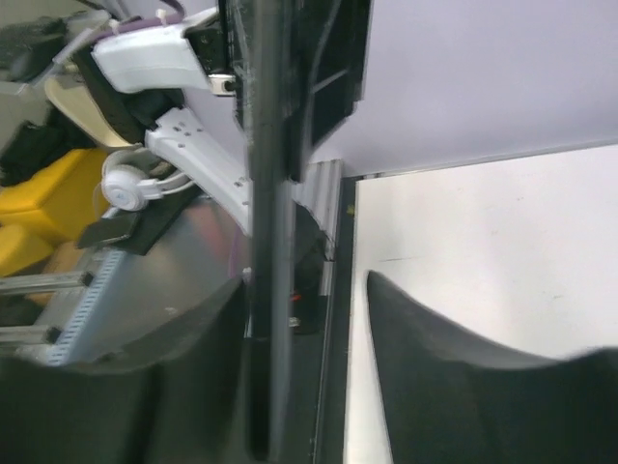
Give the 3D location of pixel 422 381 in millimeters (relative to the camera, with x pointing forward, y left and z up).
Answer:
(76, -23, -29)

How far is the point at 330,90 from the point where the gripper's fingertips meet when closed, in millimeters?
90

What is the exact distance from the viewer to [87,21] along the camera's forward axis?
2.029 feet

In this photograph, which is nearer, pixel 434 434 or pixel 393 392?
pixel 434 434

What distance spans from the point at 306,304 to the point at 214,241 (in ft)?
0.893

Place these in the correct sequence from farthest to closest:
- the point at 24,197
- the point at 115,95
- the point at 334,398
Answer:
the point at 24,197 > the point at 334,398 > the point at 115,95

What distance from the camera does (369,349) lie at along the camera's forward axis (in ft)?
1.673

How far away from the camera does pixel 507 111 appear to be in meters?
0.691

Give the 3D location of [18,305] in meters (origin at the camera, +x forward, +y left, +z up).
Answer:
(0.797, 0.623, -0.147)

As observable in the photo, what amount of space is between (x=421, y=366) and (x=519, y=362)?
0.067 ft

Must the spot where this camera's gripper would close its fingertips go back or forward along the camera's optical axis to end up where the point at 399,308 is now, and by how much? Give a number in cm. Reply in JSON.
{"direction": "back", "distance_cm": 4.7}

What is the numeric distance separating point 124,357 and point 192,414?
20mm

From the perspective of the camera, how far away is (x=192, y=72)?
1.089 feet

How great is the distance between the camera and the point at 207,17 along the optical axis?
0.296 metres

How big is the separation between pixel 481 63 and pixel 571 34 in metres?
0.131

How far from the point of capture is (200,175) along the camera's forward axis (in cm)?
48.9

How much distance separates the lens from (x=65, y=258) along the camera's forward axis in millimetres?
2235

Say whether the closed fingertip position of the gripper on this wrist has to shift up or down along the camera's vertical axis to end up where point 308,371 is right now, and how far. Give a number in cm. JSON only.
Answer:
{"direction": "down", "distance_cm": 16.5}

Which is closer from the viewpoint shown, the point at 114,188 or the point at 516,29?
the point at 516,29

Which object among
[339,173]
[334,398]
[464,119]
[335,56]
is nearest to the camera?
[335,56]

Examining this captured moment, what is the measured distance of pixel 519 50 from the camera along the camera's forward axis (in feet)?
2.009

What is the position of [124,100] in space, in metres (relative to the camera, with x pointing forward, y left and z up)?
(0.434, 0.216, 0.159)

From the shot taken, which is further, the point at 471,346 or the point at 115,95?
the point at 115,95

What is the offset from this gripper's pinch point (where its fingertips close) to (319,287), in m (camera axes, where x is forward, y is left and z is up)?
(0.449, -0.016, -0.062)

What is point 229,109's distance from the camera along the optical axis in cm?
75.0

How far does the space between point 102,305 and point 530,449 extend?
0.801 metres

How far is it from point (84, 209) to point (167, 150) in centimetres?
231.3
